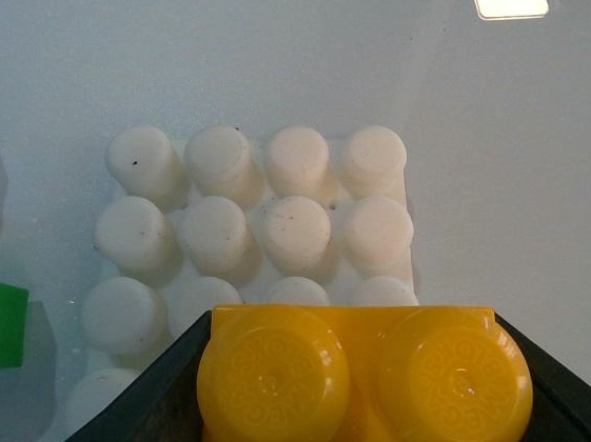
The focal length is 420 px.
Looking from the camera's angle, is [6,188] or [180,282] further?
[6,188]

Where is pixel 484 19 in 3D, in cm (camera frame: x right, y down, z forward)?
(10.0, -10.7, 22.3)

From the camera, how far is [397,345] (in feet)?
0.24

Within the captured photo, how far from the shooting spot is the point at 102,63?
0.22 metres

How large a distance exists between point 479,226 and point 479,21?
117mm

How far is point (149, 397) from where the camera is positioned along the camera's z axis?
0.07 meters

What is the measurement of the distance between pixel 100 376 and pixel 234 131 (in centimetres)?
10.1

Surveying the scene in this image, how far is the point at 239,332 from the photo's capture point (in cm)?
7.2

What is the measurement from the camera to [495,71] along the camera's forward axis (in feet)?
0.69

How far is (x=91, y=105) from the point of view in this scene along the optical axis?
0.21 meters

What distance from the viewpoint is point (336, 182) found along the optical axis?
16.9cm

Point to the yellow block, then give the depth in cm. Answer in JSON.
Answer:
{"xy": [362, 384], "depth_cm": 7.8}

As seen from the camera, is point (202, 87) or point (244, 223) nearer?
point (244, 223)

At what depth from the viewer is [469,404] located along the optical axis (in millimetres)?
65

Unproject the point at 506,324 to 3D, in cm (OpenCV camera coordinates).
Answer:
(4.4, 2.2, 8.6)

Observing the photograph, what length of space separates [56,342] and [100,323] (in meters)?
0.04

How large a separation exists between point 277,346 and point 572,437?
5.0 cm

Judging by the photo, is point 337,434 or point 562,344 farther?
point 562,344
